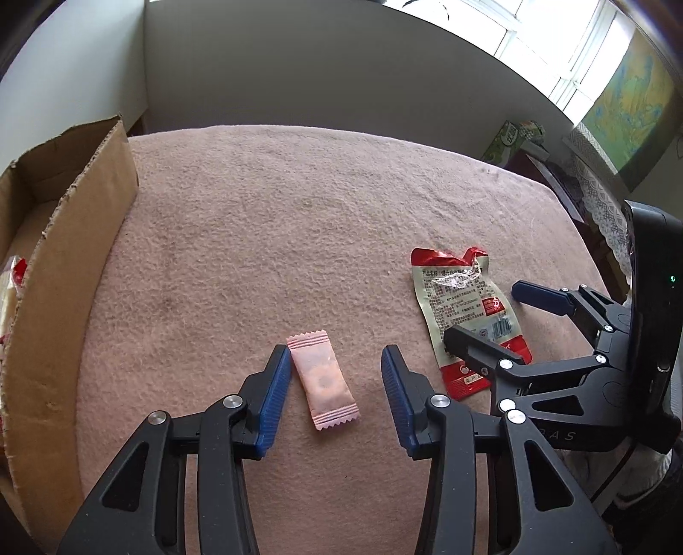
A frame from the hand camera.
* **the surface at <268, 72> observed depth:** 47 centimetres
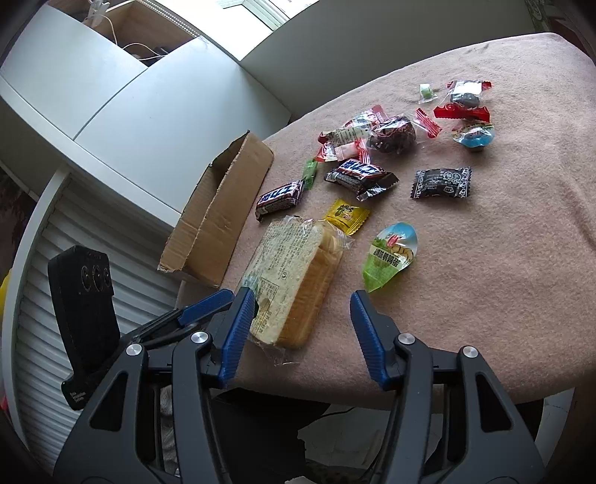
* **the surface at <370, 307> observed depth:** 10 centimetres
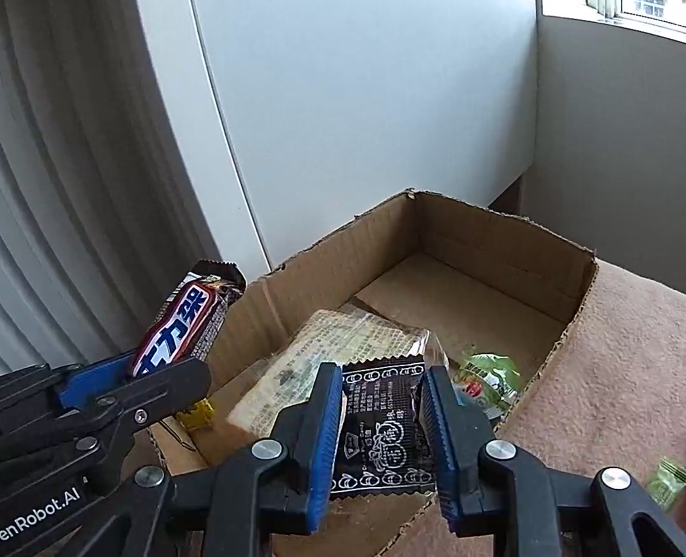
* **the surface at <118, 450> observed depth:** 9 centimetres
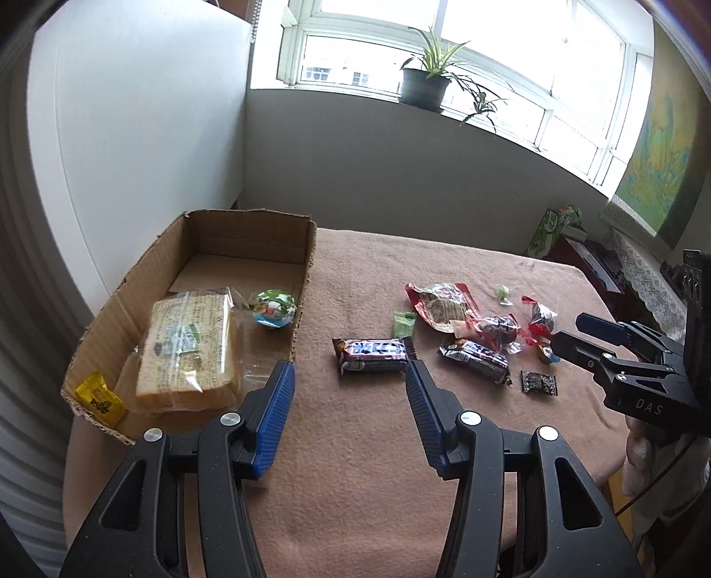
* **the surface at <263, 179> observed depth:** 75 centimetres
